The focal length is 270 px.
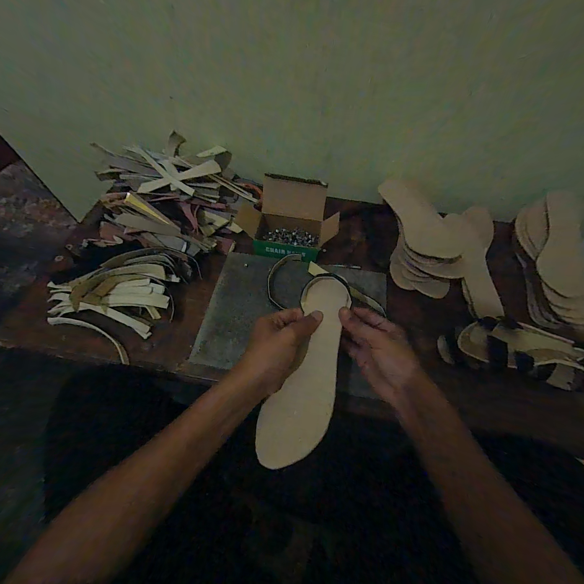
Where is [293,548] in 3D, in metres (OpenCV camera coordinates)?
(0.002, 0.300, 0.314)

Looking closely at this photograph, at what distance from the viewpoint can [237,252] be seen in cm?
51.3

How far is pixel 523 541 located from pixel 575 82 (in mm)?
646

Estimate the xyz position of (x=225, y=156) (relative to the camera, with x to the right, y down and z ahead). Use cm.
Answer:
(-14.7, -30.0, 59.2)

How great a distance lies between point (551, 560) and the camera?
0.754ft

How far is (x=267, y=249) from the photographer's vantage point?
0.503 m

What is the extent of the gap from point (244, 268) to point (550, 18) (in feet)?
2.061

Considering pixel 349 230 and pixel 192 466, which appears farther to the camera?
pixel 349 230

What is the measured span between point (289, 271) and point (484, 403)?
35.2cm

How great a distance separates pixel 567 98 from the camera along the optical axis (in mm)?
449

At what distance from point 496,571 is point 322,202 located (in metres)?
0.515

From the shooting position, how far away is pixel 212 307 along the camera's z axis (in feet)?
1.450

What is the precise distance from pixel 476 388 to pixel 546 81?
1.760ft

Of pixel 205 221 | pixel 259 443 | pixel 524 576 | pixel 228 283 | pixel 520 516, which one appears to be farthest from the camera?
pixel 205 221

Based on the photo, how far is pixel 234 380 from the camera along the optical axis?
288 millimetres

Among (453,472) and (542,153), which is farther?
(542,153)

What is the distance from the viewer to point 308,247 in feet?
1.677

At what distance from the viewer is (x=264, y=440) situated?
1.162ft

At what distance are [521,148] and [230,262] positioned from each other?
1.957ft

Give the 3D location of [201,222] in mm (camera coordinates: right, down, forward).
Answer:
(-175, -135, 519)

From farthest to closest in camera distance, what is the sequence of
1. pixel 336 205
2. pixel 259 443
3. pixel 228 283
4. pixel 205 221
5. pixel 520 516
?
pixel 336 205 > pixel 205 221 > pixel 228 283 > pixel 259 443 > pixel 520 516

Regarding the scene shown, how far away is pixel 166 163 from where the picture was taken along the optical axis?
52.3 centimetres
